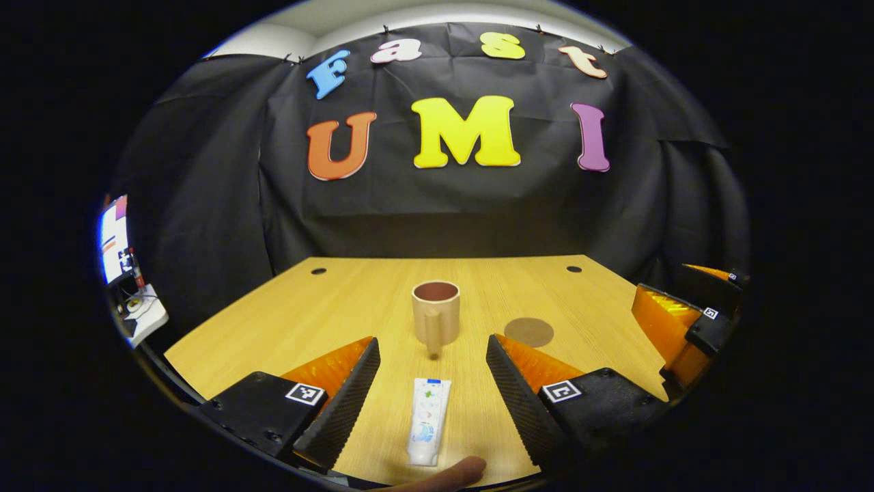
Please work out how wide the beige cup at (x=435, y=294) is. Roughly is fine.
Answer: Approximately 6 centimeters
